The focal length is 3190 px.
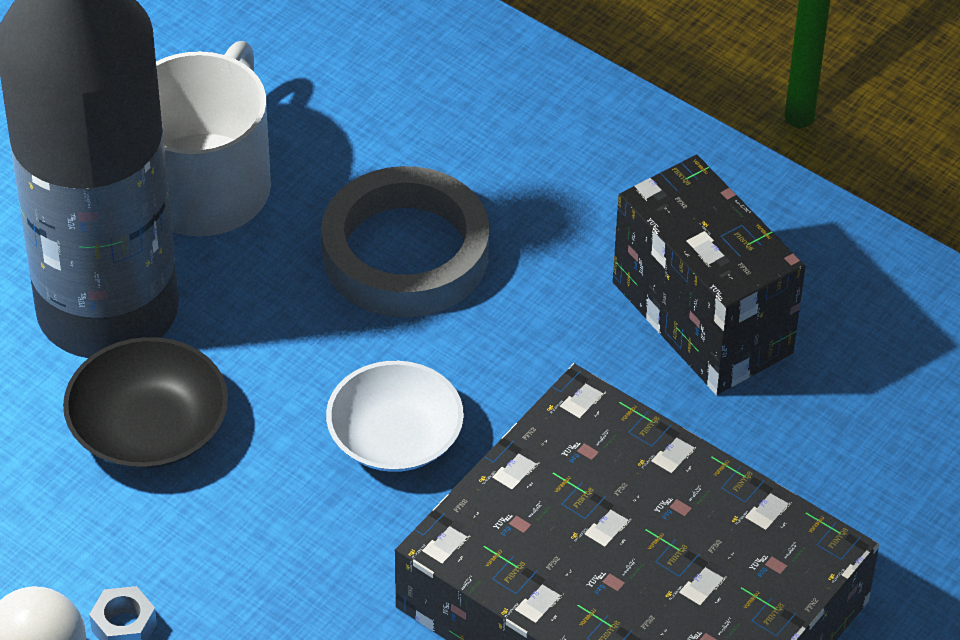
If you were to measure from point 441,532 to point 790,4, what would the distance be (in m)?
1.363

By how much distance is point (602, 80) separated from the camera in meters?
2.088

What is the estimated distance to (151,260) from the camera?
1887mm

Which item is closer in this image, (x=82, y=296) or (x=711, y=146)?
(x=82, y=296)

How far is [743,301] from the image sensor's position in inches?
73.36

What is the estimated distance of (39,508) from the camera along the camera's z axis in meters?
1.862

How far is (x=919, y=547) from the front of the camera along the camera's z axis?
1851 millimetres

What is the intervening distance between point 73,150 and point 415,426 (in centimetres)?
27.0

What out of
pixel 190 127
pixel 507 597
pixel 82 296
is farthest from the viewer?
pixel 190 127

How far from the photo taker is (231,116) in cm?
202.9

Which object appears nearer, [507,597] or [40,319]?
[507,597]

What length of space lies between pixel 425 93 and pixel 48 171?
34.8 centimetres

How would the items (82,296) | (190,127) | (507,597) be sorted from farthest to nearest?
(190,127) → (82,296) → (507,597)

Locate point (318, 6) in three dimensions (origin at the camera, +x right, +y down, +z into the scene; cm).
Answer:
(-10.8, -20.9, 212.8)

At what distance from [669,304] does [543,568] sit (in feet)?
0.742

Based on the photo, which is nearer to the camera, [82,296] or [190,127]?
[82,296]

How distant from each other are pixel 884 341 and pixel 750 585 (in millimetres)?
250

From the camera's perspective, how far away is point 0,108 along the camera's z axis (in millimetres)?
2066

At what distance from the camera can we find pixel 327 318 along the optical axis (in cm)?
195.6

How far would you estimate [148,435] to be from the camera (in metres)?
1.892

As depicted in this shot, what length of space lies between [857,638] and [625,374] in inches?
9.01

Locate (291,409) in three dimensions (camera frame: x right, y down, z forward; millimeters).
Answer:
(-113, 54, 1910)

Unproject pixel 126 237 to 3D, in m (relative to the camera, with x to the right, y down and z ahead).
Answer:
(-0.206, -0.048, 1.856)
